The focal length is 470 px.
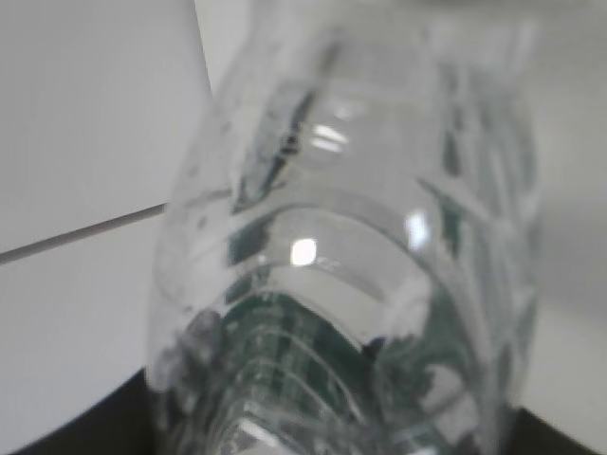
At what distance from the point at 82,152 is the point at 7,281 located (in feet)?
0.348

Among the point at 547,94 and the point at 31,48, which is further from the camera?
the point at 31,48

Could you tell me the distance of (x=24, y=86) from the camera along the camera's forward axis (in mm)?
325

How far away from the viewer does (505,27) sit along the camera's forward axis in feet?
0.649

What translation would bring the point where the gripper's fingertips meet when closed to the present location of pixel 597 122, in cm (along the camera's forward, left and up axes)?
(5.9, -11.0, 6.6)

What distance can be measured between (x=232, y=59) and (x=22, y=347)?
268mm

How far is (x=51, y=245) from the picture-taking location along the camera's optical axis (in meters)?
0.351

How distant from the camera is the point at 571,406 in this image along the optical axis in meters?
0.224

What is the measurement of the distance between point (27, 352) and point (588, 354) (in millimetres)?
366

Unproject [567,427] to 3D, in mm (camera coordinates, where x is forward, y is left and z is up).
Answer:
(230, -129, -106)

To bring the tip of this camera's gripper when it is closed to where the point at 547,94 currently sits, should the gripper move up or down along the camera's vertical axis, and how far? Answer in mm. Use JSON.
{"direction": "up", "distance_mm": 80}

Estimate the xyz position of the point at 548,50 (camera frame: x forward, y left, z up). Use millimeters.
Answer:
(186, -97, 64)

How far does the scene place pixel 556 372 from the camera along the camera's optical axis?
225 mm

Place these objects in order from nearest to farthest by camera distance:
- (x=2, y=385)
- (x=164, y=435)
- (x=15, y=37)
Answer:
1. (x=164, y=435)
2. (x=15, y=37)
3. (x=2, y=385)

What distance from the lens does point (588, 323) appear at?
8.12 inches

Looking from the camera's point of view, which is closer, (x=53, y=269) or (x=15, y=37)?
(x=15, y=37)

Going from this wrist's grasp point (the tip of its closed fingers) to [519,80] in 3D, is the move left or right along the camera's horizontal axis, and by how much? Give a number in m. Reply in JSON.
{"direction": "right", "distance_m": 0.089}

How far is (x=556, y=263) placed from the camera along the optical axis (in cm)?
21.0

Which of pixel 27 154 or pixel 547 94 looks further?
pixel 27 154

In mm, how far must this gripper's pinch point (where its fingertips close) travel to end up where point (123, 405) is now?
54

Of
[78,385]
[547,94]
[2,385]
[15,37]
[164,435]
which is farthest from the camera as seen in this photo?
[78,385]

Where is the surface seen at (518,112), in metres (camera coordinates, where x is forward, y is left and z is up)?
(0.204, -0.093, 0.043)

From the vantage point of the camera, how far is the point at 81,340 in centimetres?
37.8

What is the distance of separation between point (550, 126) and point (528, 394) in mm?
138

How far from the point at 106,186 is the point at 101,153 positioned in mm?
26

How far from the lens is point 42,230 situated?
0.344m
